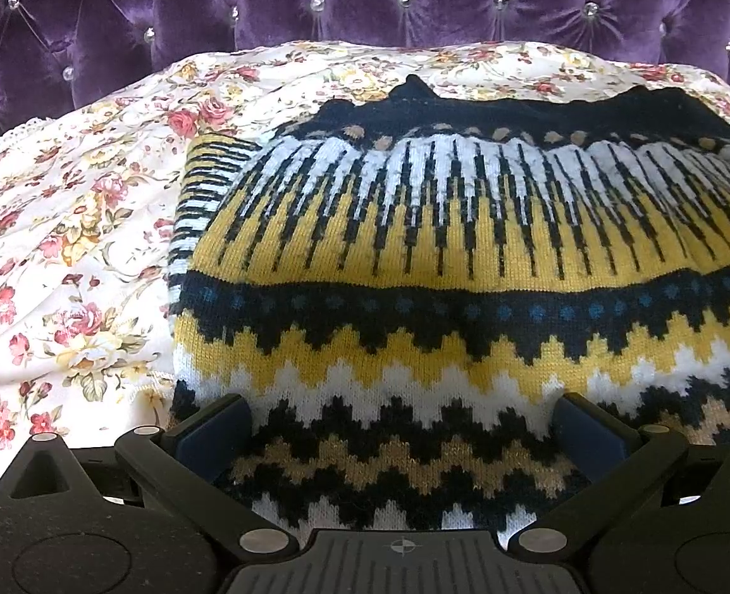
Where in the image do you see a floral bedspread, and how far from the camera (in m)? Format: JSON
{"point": [27, 265], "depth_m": 0.188}

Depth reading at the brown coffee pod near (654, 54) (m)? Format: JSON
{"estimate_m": null}

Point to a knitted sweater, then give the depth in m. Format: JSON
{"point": [470, 277], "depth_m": 0.150}

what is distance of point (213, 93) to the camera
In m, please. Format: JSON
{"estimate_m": 0.296}

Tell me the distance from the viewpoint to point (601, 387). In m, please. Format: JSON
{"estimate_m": 0.128}

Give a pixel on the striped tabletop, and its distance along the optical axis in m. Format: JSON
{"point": null, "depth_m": null}

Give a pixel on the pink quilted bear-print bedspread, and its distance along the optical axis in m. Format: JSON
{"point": null, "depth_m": null}

